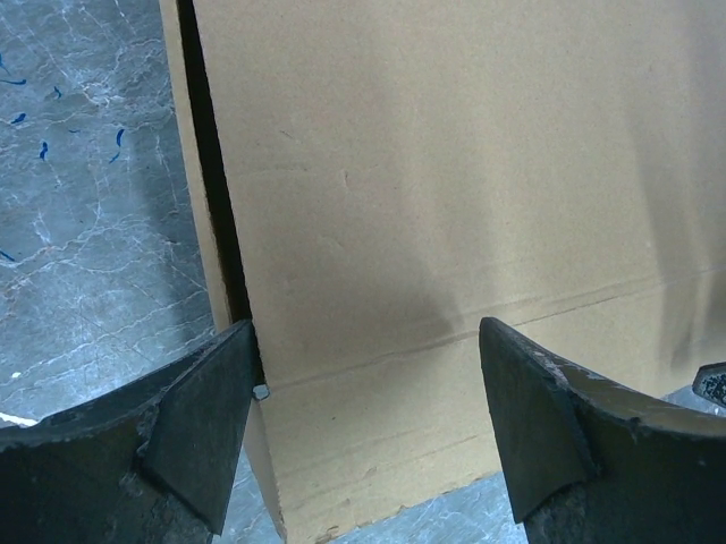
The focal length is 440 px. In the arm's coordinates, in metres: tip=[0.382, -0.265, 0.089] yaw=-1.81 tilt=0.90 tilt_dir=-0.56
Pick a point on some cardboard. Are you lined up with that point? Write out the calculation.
Cardboard: pixel (442, 164)
Where the gripper would land, going straight down: (357, 326)
Offset right in the image ~ 0.034 m
Offset up in the image ~ 0.058 m
Image right, in the arm's axes = (cos(yaw), sin(yaw)) = (cos(-1.81), sin(-1.81)) = (-0.237, -0.972)
Image up, in the arm's axes = (-sin(yaw), cos(yaw)) = (0.972, -0.237)
Move = offset right * image right + offset up * image up = 0.034 * (-0.237, -0.972) + 0.058 * (0.972, -0.237) = (0.048, -0.047) m
New position = tip + move = (0.382, -0.265) + (0.048, -0.047) = (0.430, -0.312) m
Length of the move = sqrt(0.048**2 + (-0.047)**2) = 0.067 m
Lined up (within 0.02 m)? 0.067 >= 0.02, so no
